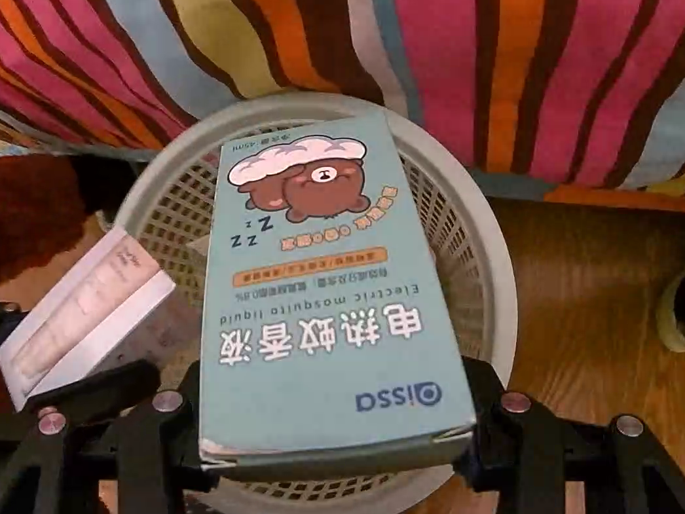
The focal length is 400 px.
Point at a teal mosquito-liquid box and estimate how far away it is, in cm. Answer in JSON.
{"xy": [333, 363], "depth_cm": 8.1}
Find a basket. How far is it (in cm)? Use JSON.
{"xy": [478, 272], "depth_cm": 19.1}
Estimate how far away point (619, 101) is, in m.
0.141
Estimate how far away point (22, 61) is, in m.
0.181
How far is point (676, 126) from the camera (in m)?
0.141
